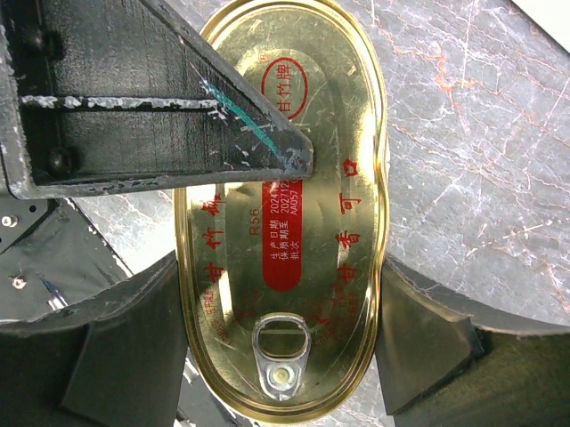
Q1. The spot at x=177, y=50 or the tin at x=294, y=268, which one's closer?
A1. The spot at x=177, y=50.

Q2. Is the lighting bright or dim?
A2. Bright, with some glare

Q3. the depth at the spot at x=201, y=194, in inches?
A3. Approx. 4.6 inches.

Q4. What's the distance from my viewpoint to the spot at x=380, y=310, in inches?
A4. Approx. 4.7 inches.

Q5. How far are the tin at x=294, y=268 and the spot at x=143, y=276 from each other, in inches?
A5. Approx. 1.9 inches.

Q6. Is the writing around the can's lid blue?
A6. No, it's red.

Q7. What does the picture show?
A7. A gold oval can with a pull tab and red Chinese writing sits between dark gripper fingers above a grey marbled surface.

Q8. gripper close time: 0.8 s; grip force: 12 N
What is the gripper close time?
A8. The gripper close time is 0.8 s.

